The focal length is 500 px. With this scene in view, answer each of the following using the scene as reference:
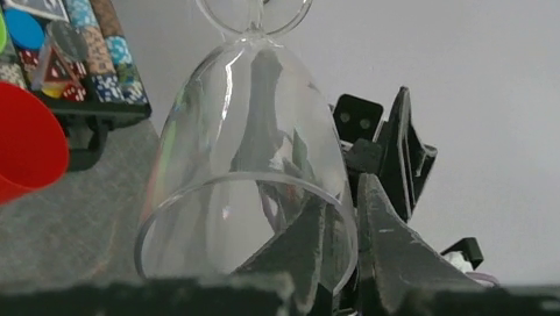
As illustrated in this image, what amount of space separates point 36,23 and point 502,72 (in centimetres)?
63.8

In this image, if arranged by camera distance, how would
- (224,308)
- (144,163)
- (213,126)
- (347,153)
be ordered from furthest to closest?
(144,163) → (347,153) → (213,126) → (224,308)

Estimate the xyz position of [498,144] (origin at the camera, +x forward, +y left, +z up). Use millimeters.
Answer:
(763, -350, 20)

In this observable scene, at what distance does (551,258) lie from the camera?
78.3 cm

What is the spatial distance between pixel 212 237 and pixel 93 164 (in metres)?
0.584

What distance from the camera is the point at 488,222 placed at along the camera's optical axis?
797 mm

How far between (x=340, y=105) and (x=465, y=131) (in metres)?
0.433

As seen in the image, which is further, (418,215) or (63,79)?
(418,215)

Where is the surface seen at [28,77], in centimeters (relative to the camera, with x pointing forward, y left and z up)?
(60.3, 27.6, 9.2)

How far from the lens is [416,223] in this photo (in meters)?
0.831

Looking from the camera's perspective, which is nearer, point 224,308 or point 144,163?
point 224,308

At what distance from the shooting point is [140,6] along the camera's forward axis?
0.874m

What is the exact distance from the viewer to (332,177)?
132mm

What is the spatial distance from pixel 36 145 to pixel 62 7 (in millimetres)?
315

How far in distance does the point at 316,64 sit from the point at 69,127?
37.1cm

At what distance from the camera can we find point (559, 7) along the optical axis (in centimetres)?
69.0

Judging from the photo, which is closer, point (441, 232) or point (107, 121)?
point (107, 121)

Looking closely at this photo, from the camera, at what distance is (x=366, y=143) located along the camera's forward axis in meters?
0.377

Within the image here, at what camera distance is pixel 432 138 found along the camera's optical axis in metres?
0.790

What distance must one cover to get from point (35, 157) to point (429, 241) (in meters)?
0.611

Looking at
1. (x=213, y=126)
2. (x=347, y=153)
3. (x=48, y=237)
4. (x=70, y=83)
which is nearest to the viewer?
(x=213, y=126)

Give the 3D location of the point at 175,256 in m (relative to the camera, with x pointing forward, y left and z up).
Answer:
(0.143, 0.027, -0.026)

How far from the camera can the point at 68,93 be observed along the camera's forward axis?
0.639 m
